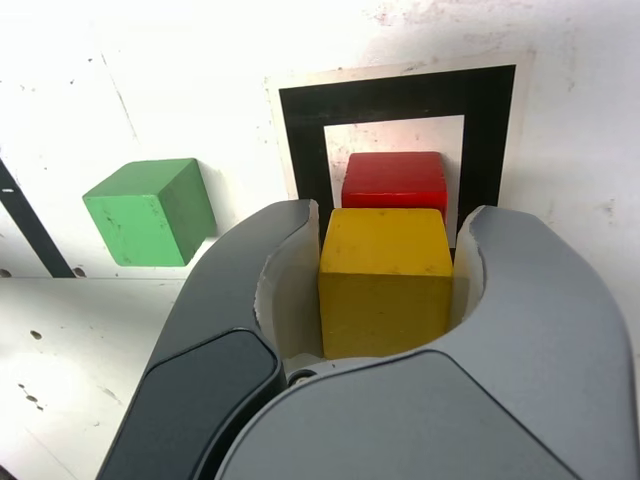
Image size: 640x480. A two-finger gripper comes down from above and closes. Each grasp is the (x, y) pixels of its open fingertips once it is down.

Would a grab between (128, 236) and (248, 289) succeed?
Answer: No

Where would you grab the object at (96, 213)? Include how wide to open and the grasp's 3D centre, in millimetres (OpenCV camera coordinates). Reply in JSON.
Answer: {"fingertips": [[98, 179], [233, 226]], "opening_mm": 75, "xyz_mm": [-80, -20, 206]}

